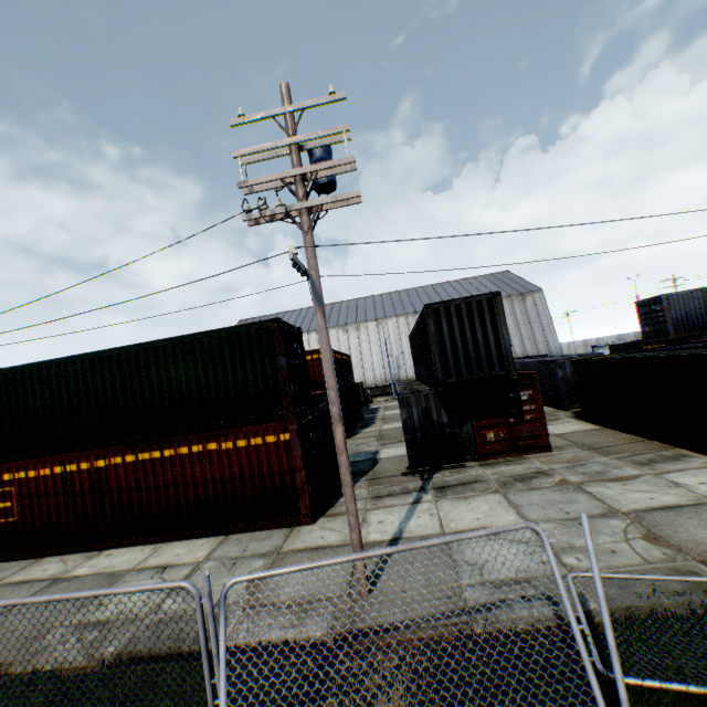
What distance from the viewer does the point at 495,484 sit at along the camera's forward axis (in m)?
10.8

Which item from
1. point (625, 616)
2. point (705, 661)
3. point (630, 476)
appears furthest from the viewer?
point (630, 476)

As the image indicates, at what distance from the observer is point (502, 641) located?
515 centimetres

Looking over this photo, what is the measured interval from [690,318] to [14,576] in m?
35.3

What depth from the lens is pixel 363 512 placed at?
406 inches

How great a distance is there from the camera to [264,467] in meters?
10.3

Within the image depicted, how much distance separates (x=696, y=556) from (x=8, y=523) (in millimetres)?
17526

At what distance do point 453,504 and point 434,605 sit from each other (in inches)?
166

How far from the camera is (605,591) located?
5551 millimetres

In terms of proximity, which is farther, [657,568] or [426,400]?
[426,400]

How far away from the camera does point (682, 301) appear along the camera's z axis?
2331 cm

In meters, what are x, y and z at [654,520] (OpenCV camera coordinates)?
(6.25, 3.47, 7.34)

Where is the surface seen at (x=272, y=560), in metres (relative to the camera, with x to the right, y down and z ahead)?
(-1.91, 4.87, 8.30)

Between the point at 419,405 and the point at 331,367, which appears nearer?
the point at 331,367

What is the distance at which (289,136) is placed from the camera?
692 centimetres

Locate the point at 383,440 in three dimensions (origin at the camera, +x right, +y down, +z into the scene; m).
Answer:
(1.75, 5.01, 20.41)

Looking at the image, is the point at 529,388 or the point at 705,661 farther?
the point at 529,388

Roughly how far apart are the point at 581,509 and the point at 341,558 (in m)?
7.23

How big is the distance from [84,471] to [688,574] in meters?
14.6

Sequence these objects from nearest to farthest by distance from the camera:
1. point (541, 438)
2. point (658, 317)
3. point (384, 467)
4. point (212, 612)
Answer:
point (212, 612), point (541, 438), point (384, 467), point (658, 317)

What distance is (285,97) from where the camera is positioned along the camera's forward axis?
22.9 feet

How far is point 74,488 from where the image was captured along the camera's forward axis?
429 inches

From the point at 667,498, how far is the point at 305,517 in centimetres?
892
